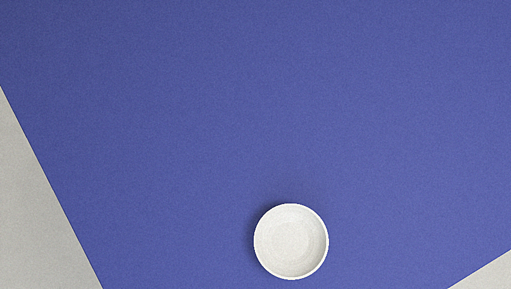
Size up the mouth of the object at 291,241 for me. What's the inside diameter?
0.09 metres
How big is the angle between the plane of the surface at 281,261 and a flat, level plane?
32°
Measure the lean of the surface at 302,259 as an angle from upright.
57°
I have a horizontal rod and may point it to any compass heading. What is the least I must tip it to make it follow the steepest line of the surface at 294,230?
0°
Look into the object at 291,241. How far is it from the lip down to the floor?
0.02 metres
